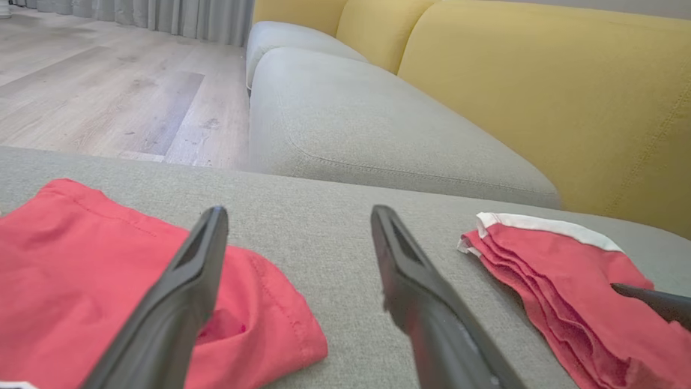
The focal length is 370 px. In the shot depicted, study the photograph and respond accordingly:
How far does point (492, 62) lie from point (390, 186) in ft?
2.17

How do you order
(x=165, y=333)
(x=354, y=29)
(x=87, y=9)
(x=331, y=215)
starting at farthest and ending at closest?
(x=87, y=9) → (x=354, y=29) → (x=331, y=215) → (x=165, y=333)

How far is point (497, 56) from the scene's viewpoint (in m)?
1.05

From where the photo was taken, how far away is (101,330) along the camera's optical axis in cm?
14.3

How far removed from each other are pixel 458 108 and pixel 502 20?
0.864 ft

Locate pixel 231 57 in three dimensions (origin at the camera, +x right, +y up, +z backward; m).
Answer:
(-0.881, 1.066, -2.739)

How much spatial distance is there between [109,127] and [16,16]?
213.2 cm

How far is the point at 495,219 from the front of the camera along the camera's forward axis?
31.1 centimetres

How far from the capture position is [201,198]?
0.998 feet

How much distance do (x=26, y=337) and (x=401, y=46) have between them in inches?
67.52

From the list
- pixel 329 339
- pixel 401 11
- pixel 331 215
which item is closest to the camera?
pixel 329 339

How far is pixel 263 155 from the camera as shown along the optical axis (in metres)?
0.67

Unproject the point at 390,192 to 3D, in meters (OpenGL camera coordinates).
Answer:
(0.050, 0.002, -0.426)

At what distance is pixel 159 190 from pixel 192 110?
1.38m

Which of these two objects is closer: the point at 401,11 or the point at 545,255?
the point at 545,255

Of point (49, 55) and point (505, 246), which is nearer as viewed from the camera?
point (505, 246)

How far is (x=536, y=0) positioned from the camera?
1386mm

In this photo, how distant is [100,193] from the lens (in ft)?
0.84

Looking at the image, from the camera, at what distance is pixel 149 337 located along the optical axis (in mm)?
59

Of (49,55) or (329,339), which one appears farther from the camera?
(49,55)

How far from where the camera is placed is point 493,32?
1.09 meters

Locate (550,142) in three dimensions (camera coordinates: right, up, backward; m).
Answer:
(0.439, 0.114, -0.843)

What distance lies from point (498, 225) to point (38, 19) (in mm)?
3406
